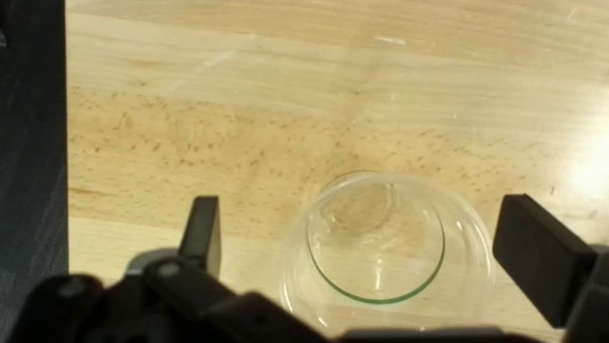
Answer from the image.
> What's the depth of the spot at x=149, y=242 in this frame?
0.331 meters
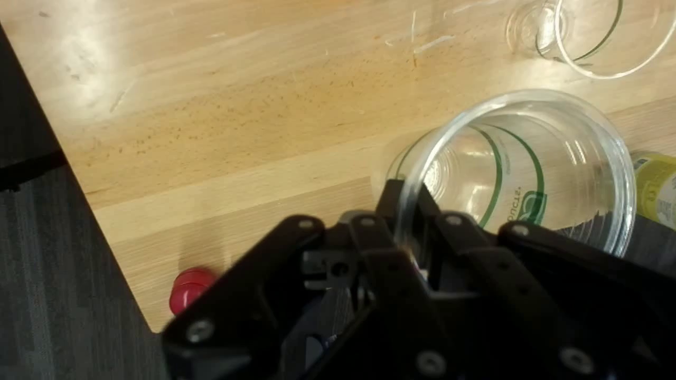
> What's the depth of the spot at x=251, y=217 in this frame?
0.434 meters
